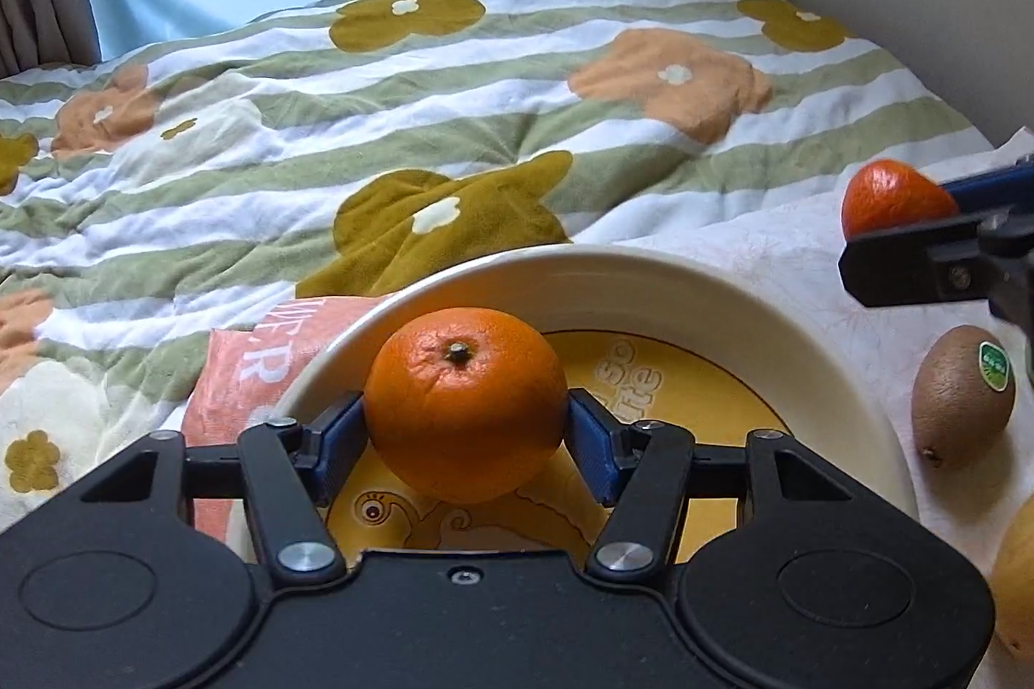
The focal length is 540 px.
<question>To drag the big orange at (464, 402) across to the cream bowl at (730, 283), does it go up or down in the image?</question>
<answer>up</answer>
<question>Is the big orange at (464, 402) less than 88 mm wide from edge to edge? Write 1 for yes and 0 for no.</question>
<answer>1</answer>
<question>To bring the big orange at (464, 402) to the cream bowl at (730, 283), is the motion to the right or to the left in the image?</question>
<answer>right</answer>
